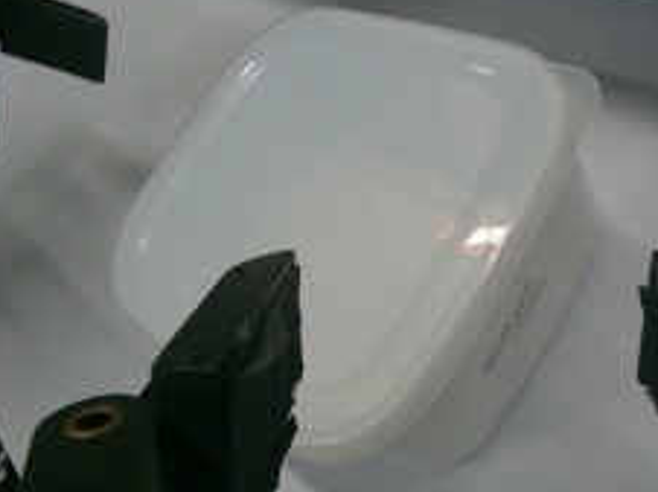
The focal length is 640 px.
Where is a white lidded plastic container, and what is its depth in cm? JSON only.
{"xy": [356, 187], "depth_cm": 16.3}
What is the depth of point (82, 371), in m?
0.277
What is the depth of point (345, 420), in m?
0.138
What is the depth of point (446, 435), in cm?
18.4
